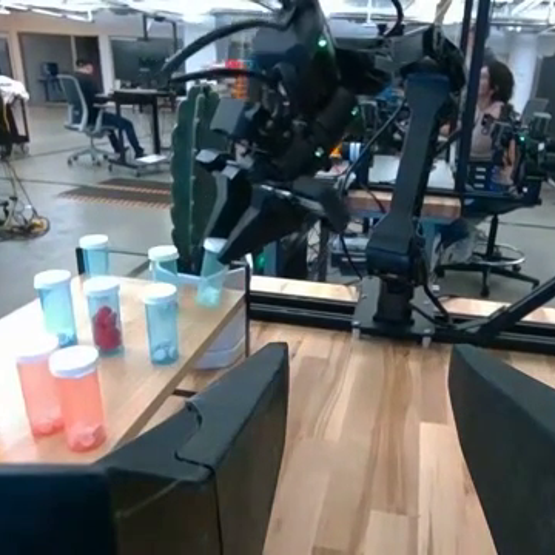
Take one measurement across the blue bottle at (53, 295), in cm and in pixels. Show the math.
Actual size ≈ 5.8 cm
Endpoints: (52, 270), (57, 339)
Apparent size = √((57 - 52)² + (339 - 270)²) = 69 px
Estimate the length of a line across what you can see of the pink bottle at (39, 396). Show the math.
Actual size ≈ 6.5 cm
Endpoints: (36, 335), (42, 435)
Apparent size = √((42 - 36)² + (435 - 335)²) = 100 px
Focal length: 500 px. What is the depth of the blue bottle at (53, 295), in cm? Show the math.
Distance = focal length × actual size / apparent size = 500 × 5.8 / 69 = 42.0 cm
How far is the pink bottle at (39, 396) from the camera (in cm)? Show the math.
Distance = focal length × actual size / apparent size = 500 × 6.5 / 100 = 32.5 cm
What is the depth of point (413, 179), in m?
0.673
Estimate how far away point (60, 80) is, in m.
5.136
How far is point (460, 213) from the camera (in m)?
1.751
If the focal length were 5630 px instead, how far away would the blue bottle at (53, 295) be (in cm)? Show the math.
Distance = focal length × actual size / apparent size = 5630 × 5.8 / 69 = 473.2 cm
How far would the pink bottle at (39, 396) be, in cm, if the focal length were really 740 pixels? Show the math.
Distance = focal length × actual size / apparent size = 740 × 6.5 / 100 = 48.1 cm
